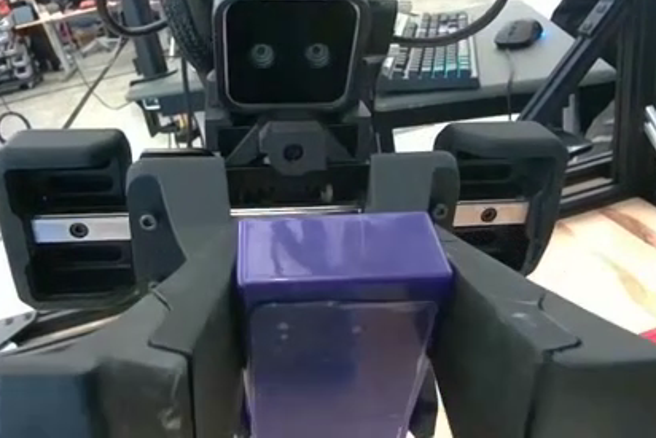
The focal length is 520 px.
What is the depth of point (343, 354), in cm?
8.5
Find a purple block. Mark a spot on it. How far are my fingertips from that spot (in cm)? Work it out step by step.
Where the fingertips would meet: at (334, 246), depth: about 11.0 cm
Purple block: at (343, 279), depth: about 7.6 cm
Ahead = object depth - fingertip depth = 7.6 - 11.0 = -3.4 cm
Right of the fingertips: about -0.2 cm
Down from the fingertips: about -0.1 cm
Straight-line distance = sqrt(ahead^2 + right^2 + down^2) = sqrt((-3.4)^2 + (-0.2)^2 + (-0.1)^2) = 3.4 cm
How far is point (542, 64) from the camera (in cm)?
80.9
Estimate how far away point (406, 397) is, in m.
0.093
